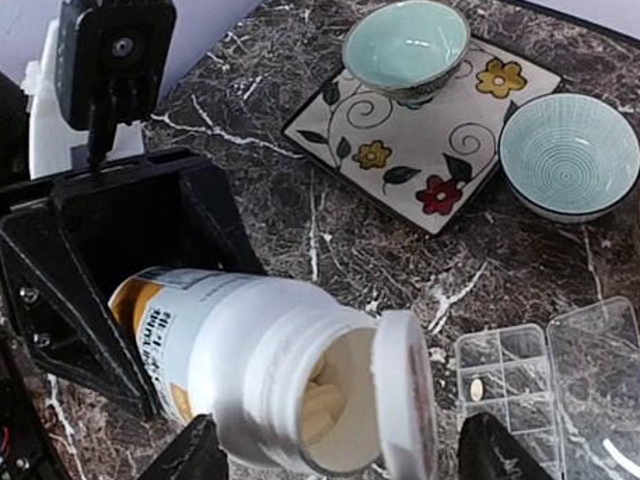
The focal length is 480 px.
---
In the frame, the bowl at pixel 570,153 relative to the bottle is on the right.
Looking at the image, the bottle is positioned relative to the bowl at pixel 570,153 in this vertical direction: down.
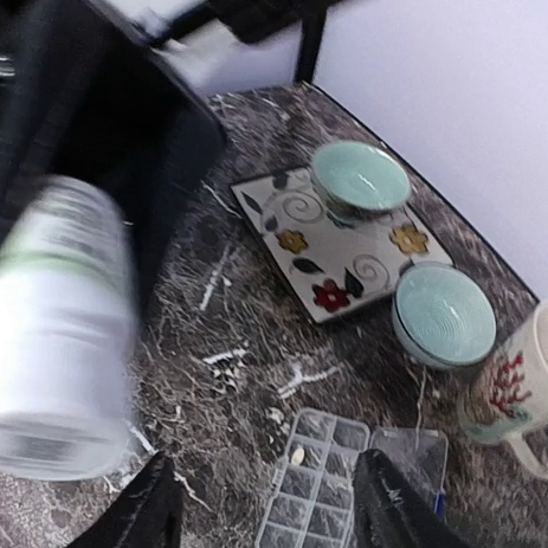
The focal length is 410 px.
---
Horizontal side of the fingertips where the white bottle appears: left
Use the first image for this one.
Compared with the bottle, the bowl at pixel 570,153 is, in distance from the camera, farther.
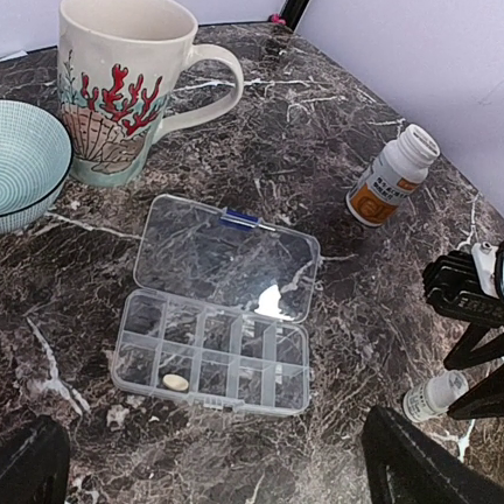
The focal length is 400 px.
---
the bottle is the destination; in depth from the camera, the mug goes farther
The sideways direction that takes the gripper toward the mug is left.
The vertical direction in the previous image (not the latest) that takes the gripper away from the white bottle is down.
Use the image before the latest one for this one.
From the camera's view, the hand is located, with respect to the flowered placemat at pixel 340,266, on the left.
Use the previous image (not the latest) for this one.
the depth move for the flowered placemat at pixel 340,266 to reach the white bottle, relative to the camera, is closer
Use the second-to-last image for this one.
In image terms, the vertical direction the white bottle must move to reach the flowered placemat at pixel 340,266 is up.
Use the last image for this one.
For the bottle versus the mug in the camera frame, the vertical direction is down.
